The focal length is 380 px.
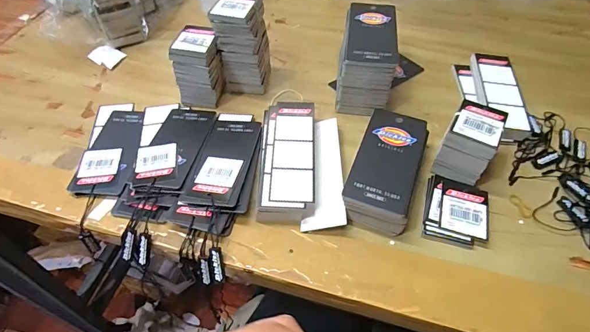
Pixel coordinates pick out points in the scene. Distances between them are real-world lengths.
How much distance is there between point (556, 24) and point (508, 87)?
18.4 centimetres

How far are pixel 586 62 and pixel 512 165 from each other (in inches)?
8.39

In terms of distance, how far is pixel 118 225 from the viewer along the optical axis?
0.314m

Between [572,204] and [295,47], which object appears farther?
[295,47]

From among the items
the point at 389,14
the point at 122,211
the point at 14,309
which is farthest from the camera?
the point at 14,309

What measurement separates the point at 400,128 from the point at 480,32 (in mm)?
252

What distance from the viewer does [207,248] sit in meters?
0.293

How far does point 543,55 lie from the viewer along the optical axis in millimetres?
465

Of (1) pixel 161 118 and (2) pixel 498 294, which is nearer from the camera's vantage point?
(2) pixel 498 294

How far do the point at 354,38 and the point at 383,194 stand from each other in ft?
0.562

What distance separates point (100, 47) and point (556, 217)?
1.684ft

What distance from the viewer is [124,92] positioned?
414 millimetres

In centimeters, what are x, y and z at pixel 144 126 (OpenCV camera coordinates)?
(-15.2, -4.0, 37.1)

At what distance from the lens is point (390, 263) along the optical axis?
29.9cm

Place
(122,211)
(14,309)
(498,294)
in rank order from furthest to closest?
(14,309) → (122,211) → (498,294)

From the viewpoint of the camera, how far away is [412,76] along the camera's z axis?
1.449 ft

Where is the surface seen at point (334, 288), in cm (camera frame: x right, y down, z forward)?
(2.9, 9.2, 28.5)

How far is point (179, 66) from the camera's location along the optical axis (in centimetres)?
37.1

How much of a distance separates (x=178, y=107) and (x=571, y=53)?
18.61 inches

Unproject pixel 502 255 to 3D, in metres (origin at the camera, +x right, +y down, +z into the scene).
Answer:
(0.162, 0.070, 0.302)

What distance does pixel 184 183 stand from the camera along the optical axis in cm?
31.7

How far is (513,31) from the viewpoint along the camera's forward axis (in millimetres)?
494

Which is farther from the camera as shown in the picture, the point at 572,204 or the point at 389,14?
the point at 389,14
